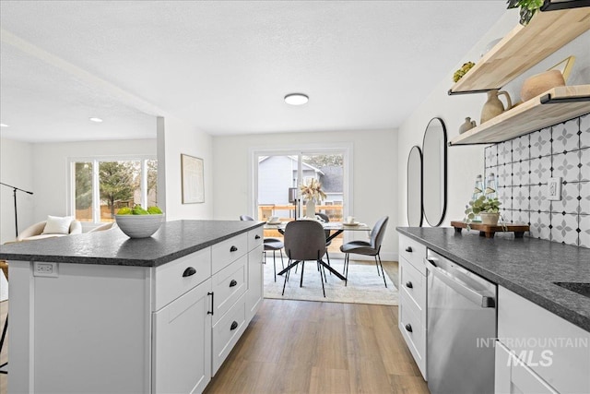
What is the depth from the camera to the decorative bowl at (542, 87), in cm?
125.1
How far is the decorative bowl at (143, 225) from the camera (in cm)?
168.6
